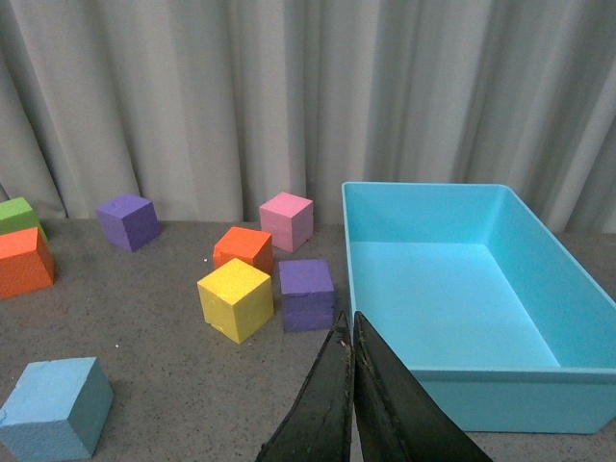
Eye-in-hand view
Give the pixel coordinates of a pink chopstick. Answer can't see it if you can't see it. can't see it
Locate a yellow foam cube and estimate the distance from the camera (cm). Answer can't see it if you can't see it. column 236, row 299, 40.0 cm
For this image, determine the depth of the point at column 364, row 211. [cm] 58.1
